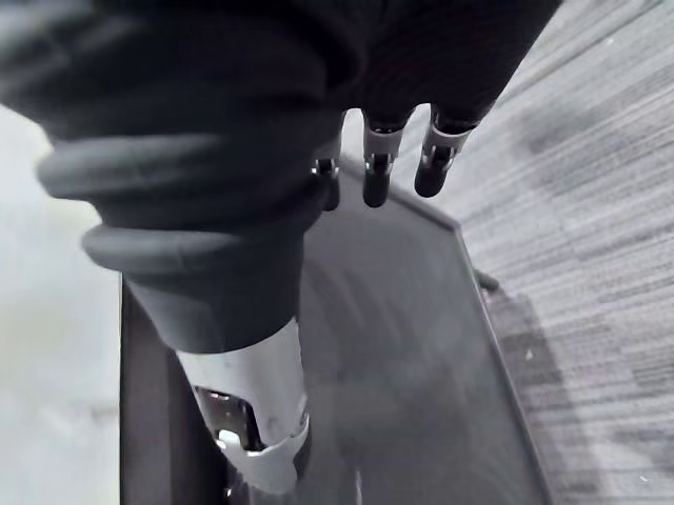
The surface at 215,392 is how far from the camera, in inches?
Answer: 2.7 inches
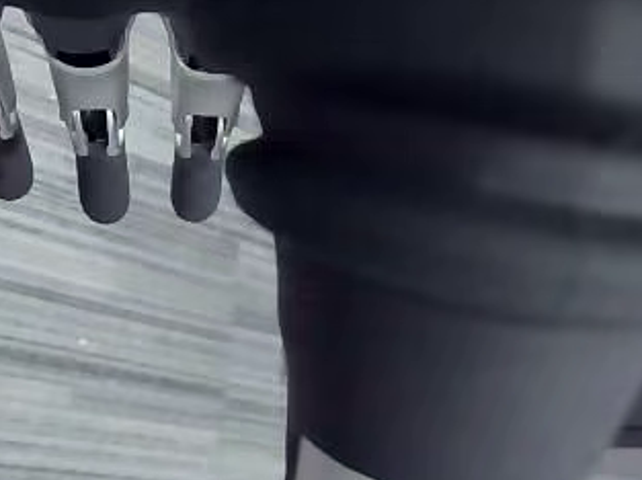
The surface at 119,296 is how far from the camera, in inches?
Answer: 26.0 inches
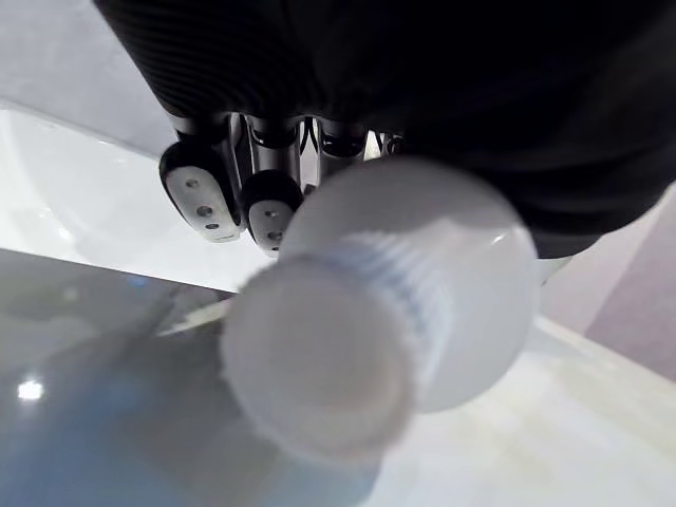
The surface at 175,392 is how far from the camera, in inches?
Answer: 6.3 inches
